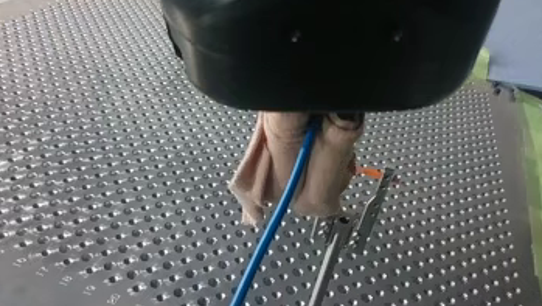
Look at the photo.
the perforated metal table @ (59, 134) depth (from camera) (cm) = 50.0
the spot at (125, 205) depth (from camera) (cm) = 42.9
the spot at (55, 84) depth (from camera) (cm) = 57.7
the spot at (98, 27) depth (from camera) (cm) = 73.3
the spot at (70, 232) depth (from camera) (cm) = 39.5
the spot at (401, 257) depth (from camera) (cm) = 43.3
